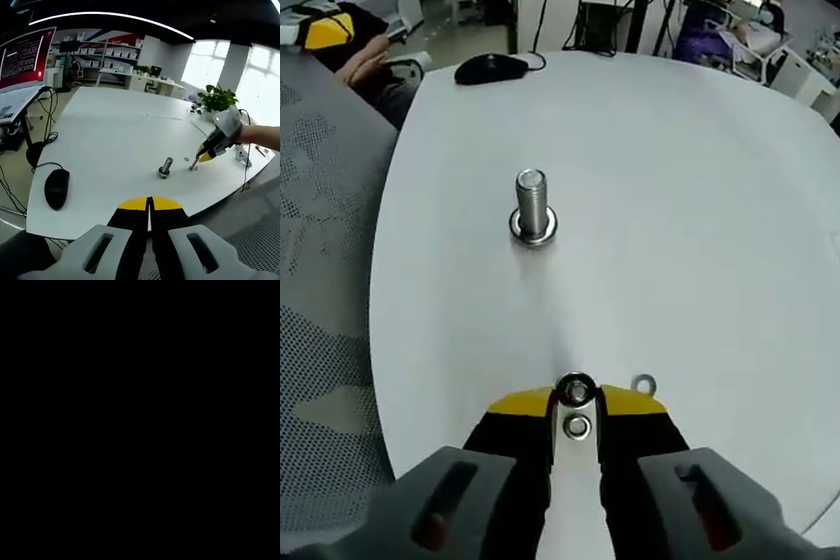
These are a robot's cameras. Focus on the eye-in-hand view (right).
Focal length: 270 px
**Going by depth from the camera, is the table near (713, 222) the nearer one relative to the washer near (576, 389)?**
No.

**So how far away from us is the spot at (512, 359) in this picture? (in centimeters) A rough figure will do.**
About 18cm.

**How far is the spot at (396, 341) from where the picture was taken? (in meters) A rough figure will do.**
About 0.18m.

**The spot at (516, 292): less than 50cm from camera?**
Yes.

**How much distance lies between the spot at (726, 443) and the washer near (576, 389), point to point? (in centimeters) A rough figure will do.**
About 16cm.

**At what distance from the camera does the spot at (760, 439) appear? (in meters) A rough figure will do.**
About 0.16m.

